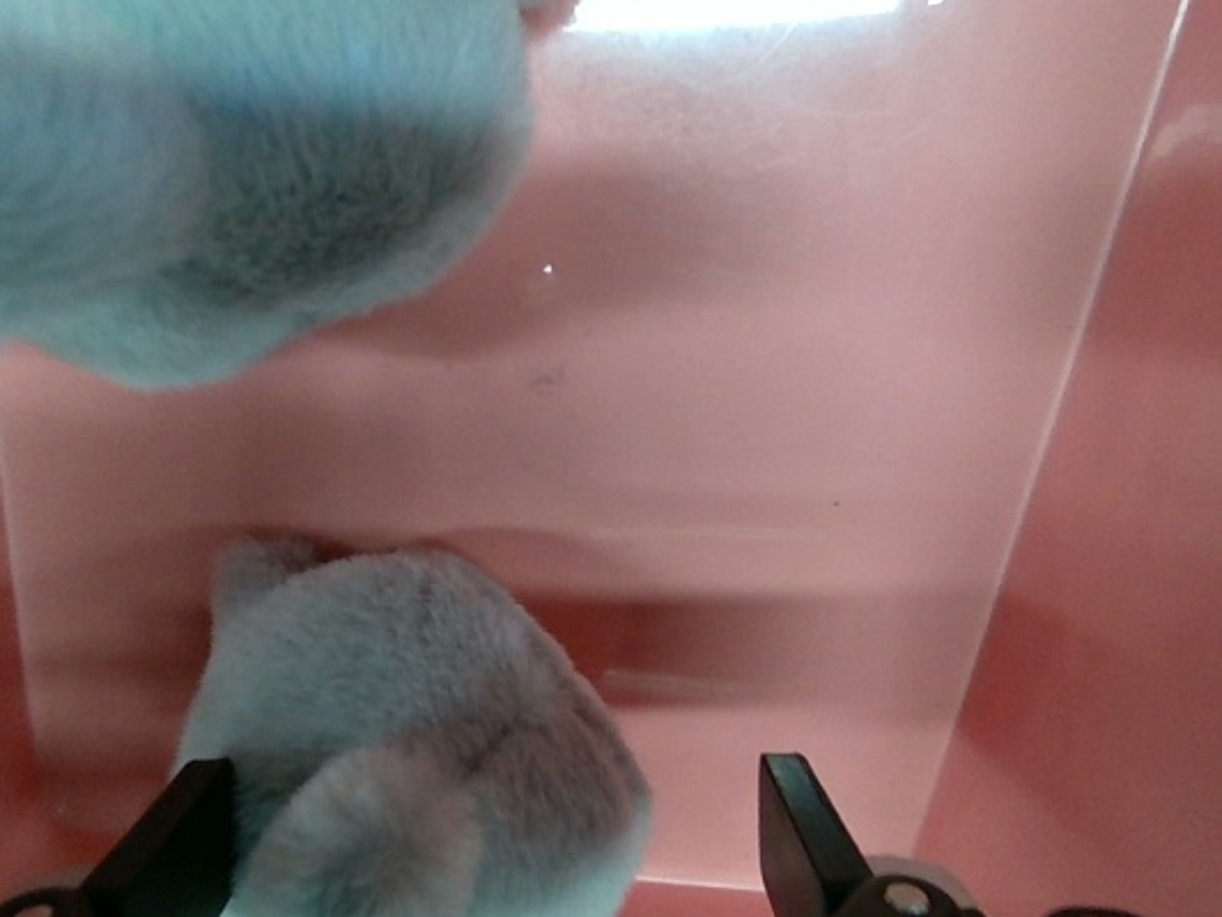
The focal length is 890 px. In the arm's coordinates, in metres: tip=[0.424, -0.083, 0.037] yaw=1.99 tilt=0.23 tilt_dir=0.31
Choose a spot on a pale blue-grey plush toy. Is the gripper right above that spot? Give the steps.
Pale blue-grey plush toy: pixel (150, 136)
Where the gripper would land: (498, 773)
Offset right in the image ≈ -0.027 m
Offset up in the image ≈ 0.112 m
Image right, in the arm's axes = (cos(yaw), sin(yaw)) = (cos(1.99), sin(1.99)) = (-0.407, 0.913)
Image up, in the arm's axes = (-sin(yaw), cos(yaw)) = (-0.913, -0.407)
Move = offset right × image right + offset up × image up = -0.027 × (-0.407, 0.913) + 0.112 × (-0.913, -0.407) = (-0.091, -0.070) m
New position = tip + move = (0.424, -0.083) + (-0.091, -0.070) = (0.333, -0.153) m
Length of the move = √((-0.091)² + (-0.070)²) = 0.115 m
Lined up (within 0.02 m)? 0.115 ≥ 0.02, so no
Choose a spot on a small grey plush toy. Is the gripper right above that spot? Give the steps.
Small grey plush toy: pixel (442, 791)
Where the gripper would land: (498, 773)
Offset right in the image ≈ -0.006 m
Offset up in the image ≈ 0.020 m, after correcting for the viewing angle (in raw pixels, the point is below the landing spot)
Image right, in the arm's axes = (cos(yaw), sin(yaw)) = (cos(1.99), sin(1.99)) = (-0.407, 0.913)
Image up, in the arm's axes = (-sin(yaw), cos(yaw)) = (-0.913, -0.407)
Move = offset right × image right + offset up × image up = -0.006 × (-0.407, 0.913) + 0.020 × (-0.913, -0.407) = (-0.016, -0.014) m
New position = tip + move = (0.424, -0.083) + (-0.016, -0.014) = (0.408, -0.097) m
Length of the move = √((-0.016)² + (-0.014)²) = 0.021 m
Lined up (within 0.02 m)? 0.021 ≥ 0.02, so no
